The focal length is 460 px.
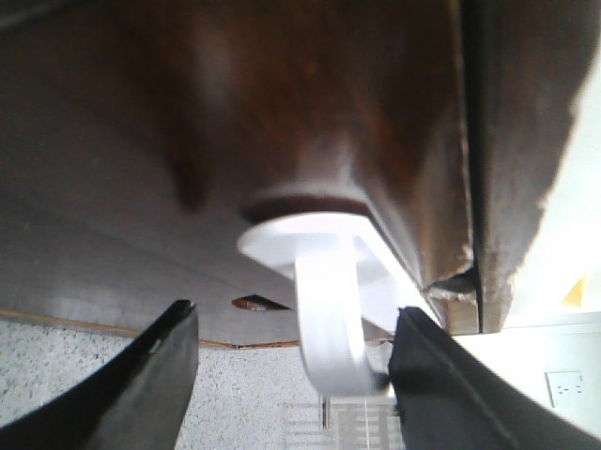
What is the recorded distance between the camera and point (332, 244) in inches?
4.14

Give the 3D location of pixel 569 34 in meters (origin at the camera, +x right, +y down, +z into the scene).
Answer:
(0.030, -0.019, 0.052)

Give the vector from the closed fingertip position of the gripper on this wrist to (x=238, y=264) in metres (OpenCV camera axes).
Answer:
(-0.018, -0.016, 0.016)

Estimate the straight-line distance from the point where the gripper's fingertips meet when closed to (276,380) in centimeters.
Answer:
39.7

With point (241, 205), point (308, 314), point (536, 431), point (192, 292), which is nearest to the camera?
point (536, 431)

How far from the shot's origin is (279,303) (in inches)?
7.69

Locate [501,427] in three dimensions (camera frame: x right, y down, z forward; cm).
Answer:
(2.9, 3.2, 6.7)

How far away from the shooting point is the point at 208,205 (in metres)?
0.09

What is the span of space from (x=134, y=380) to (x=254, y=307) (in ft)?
0.41

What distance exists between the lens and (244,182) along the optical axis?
3.21 inches

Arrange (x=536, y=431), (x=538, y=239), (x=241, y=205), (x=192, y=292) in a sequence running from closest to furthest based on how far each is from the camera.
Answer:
(x=536, y=431), (x=241, y=205), (x=538, y=239), (x=192, y=292)

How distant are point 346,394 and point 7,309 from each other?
145 mm

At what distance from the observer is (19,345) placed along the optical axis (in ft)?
0.70

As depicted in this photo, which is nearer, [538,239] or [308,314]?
[308,314]

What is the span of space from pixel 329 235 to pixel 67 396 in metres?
0.06

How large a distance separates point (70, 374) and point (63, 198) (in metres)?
0.19

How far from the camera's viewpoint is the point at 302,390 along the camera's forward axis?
0.55 m

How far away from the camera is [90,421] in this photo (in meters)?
0.07

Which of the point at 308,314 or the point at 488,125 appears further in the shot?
the point at 308,314

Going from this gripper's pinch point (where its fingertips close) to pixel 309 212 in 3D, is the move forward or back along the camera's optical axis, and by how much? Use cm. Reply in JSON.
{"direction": "back", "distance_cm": 2.1}

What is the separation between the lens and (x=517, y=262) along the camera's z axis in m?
0.15

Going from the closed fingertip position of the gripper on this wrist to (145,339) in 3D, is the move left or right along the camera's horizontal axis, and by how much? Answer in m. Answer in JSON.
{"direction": "left", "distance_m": 0.030}

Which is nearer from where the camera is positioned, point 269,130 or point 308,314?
point 269,130

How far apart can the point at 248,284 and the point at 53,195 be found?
3.27 inches

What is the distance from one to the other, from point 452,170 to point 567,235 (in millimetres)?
79

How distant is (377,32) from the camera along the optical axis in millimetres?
50

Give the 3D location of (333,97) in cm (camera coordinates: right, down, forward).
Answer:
(0.4, -1.4, 6.0)
